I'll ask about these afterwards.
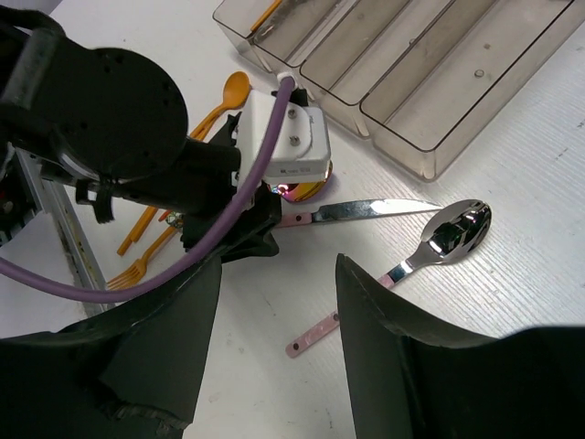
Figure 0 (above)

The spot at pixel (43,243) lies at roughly 50.1 centimetres from the camera.
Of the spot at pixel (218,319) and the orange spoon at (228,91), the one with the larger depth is the orange spoon at (228,91).
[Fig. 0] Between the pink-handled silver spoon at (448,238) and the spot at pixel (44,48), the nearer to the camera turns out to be the spot at pixel (44,48).
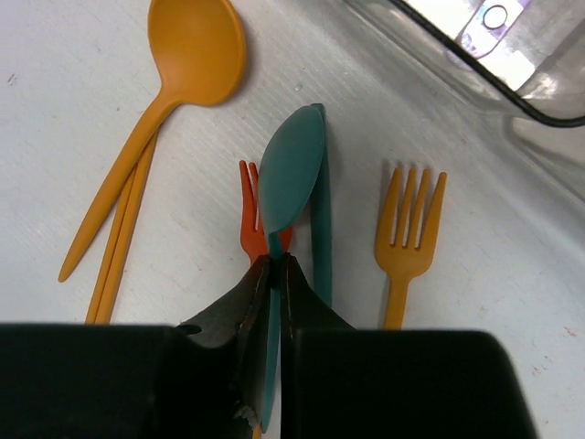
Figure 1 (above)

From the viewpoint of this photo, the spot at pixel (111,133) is 16.2 centimetres away.
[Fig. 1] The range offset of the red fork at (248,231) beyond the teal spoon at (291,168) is 4.0 centimetres.
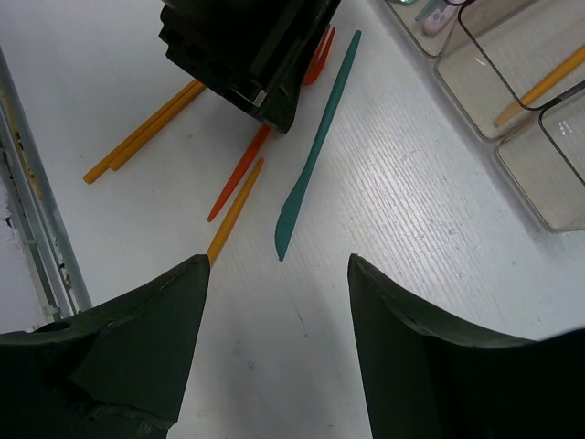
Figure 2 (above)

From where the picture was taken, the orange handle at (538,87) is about 25.6 centimetres away.
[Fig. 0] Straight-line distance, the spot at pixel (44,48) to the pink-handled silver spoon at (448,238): 28.0 centimetres.
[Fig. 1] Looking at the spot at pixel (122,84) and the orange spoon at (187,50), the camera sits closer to the orange spoon at (187,50).
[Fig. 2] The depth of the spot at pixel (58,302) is 30.3 centimetres.
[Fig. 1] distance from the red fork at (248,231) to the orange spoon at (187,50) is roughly 7.5 centimetres
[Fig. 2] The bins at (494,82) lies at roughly 26.5 centimetres from the camera.
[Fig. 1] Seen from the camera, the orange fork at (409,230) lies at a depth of 14.1 centimetres.
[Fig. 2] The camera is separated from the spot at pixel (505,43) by 26.6 centimetres.
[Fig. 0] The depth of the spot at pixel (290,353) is 32.8 centimetres.
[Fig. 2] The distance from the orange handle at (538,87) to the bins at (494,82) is 3.0 centimetres.
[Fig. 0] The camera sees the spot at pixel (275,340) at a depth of 33.8 centimetres.
